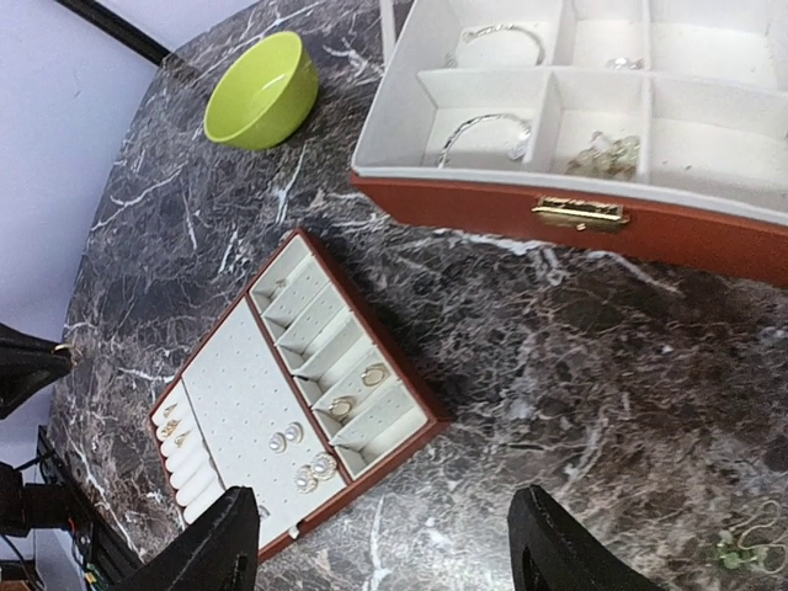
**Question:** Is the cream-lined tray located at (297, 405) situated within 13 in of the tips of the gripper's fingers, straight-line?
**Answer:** yes

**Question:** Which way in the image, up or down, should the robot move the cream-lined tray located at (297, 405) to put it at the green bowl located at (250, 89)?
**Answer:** up

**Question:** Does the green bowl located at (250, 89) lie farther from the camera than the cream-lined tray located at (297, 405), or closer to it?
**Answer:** farther

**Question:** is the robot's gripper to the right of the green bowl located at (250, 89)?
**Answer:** yes

